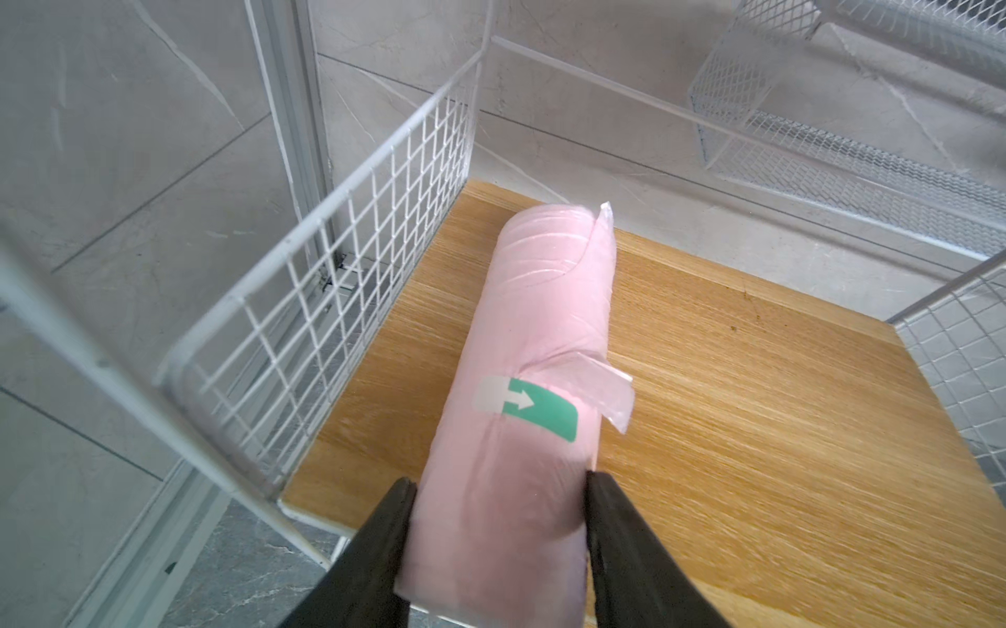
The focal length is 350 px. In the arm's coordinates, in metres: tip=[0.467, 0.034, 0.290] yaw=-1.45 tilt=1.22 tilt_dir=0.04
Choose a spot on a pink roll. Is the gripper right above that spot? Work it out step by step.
Pink roll: pixel (533, 349)
Spot straight below the gripper: (502, 499)
Offset right in the picture ≈ 0.004 m
Offset up in the picture ≈ 0.032 m
Picture right, in the arm's axes = (cos(yaw), sin(yaw)) = (cos(-1.45), sin(-1.45)) = (0.121, -0.993)
Picture up, in the arm's axes = (-sin(yaw), cos(yaw)) = (0.993, 0.121)
Move = offset right × picture right + offset up × picture up = 0.004 × (0.121, -0.993) + 0.032 × (0.993, 0.121) = (0.032, 0.000) m
Target = tip + move = (0.467, 0.034) + (0.032, 0.000) = (0.499, 0.034) m
Length of the move = √(0.032² + 0.000²) = 0.032 m
Lined up (within 0.02 m)? 0.032 ≥ 0.02, so no
